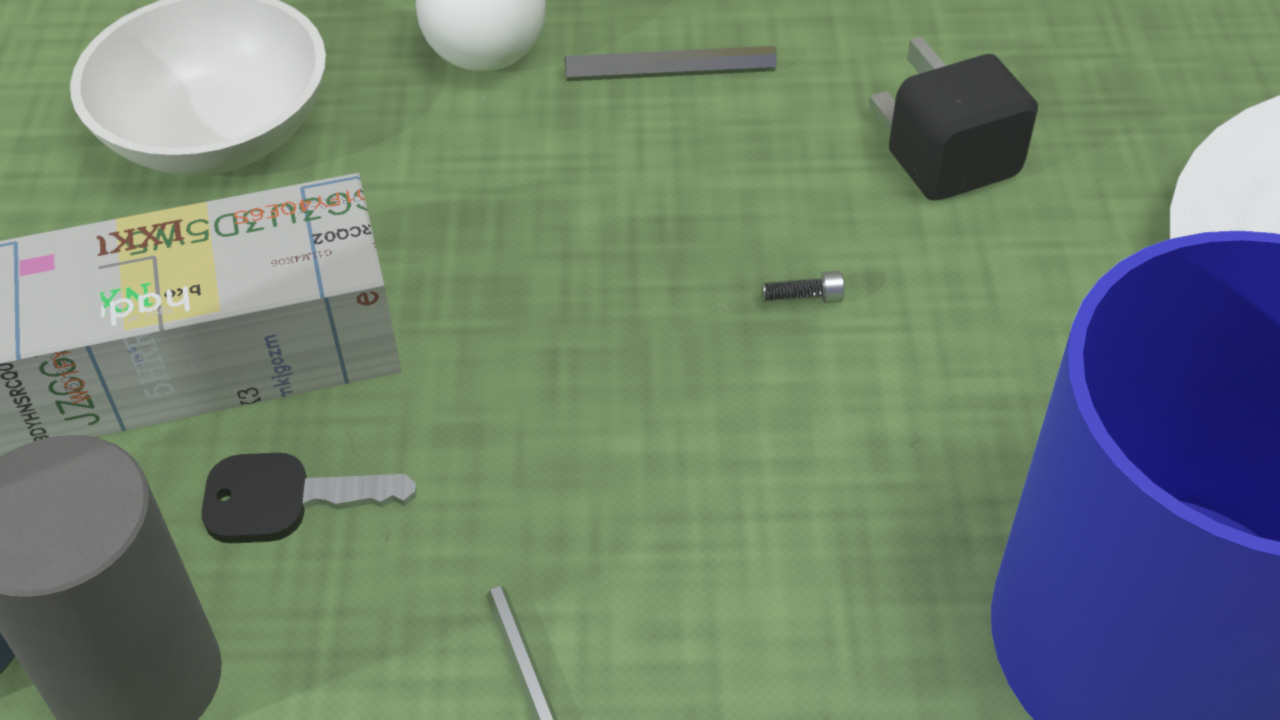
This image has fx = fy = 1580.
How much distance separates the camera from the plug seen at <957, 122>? 18.4 inches, roughly.
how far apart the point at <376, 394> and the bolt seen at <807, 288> The distance is about 5.0 inches.
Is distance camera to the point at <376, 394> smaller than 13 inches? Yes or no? No
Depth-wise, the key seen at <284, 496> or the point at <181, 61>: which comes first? the key seen at <284, 496>
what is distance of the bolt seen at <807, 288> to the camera Its depth is about 18.1 inches.
